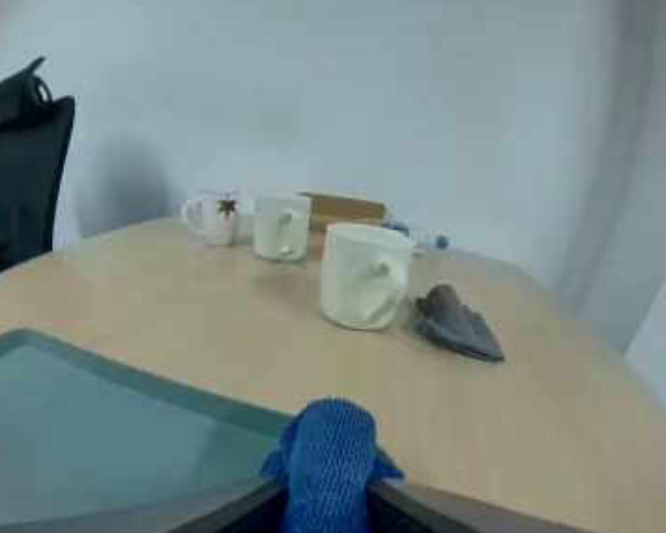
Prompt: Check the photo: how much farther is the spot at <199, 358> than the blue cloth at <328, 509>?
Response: That's about 13.3 centimeters.

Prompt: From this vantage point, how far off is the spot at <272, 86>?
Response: About 76.5 centimeters from the camera.

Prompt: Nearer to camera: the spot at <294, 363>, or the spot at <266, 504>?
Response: The spot at <266, 504> sits closer.

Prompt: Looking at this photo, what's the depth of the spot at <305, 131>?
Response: About 78.8 centimeters from the camera.

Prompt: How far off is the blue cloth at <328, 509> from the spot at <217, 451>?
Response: That's roughly 8.6 centimeters.

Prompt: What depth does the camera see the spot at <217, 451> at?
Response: It's roughly 12.2 centimeters from the lens.

